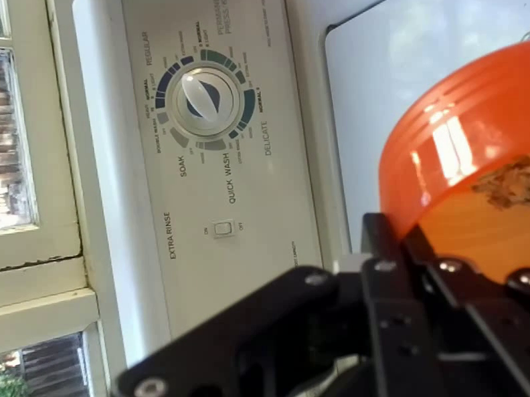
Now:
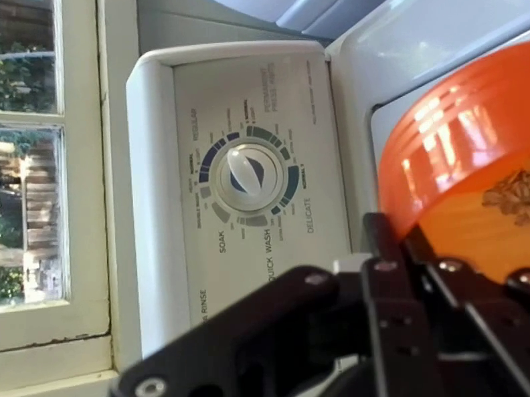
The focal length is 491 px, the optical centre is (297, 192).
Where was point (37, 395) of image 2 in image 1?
[17, 313]
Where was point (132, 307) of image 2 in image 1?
[101, 229]
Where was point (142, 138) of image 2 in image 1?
[94, 64]
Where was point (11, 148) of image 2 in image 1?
out of view
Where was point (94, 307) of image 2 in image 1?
[64, 231]
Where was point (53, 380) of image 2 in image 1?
[30, 300]
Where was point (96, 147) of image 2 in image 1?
[50, 70]
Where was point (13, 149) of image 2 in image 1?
out of view
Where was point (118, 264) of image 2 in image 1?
[83, 189]
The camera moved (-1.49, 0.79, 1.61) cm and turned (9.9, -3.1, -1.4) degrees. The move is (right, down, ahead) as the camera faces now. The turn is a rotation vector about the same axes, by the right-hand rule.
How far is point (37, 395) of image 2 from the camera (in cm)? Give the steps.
Match in image 1: (17, 313)
Lens distortion: small
With the camera's turn undone = (17, 313) rotated by (-9.9, 3.1, 1.4) degrees = (32, 396)
Parallax in x = 32 - 37 = -5 px, too small to triangulate
Depth by eye ≈ 55.1 cm
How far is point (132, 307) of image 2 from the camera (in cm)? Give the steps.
Match in image 1: (101, 229)
Lens distortion: small
With the camera's turn undone = (101, 229) rotated by (-9.9, 3.1, 1.4) degrees = (124, 310)
Parallax in x = 124 - 132 = -8 px, too small to triangulate
Depth by eye ≈ 61.7 cm
